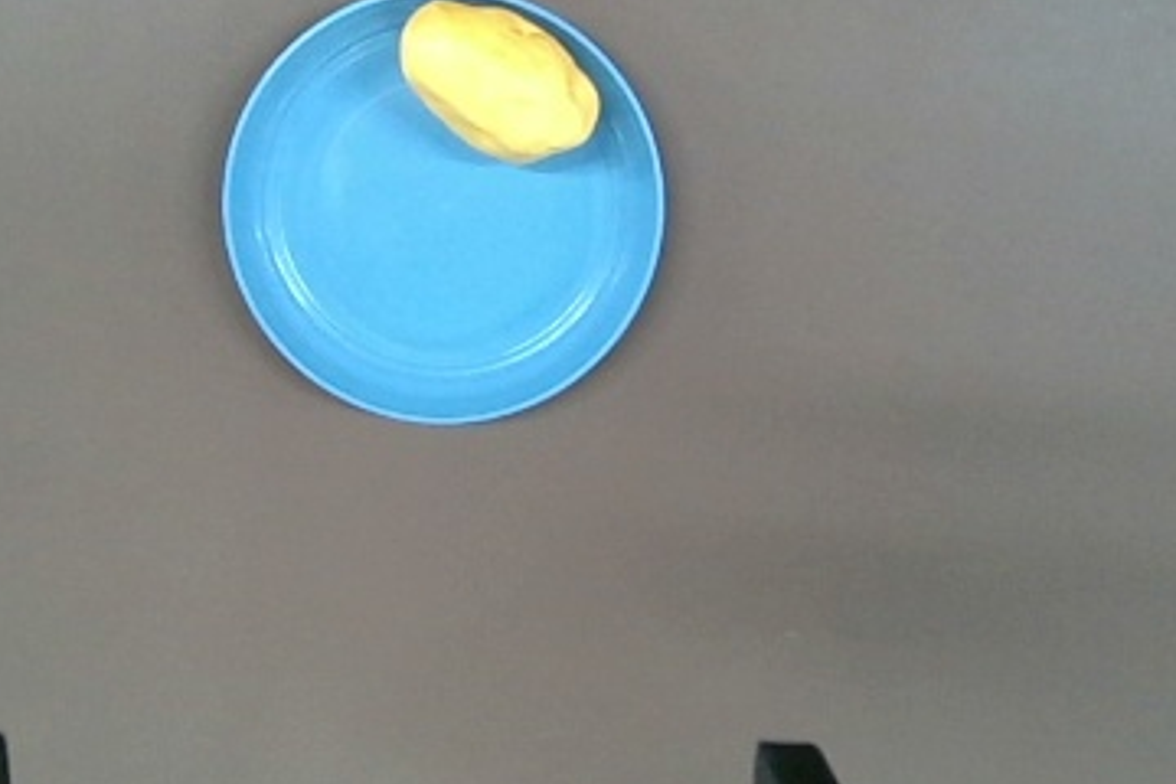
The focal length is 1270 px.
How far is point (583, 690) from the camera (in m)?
0.641
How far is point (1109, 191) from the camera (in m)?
0.589
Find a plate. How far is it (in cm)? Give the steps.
Location: (409, 285)
Edges: (223, 205), (664, 205)
Size in pixels = 664 − 223 = 441 px
True size ≈ 20.1 cm
Distance from the camera = focal length × true size ÷ size in pixels = 1270 × 20.1 ÷ 441 = 57.9 cm
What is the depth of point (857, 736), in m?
0.644
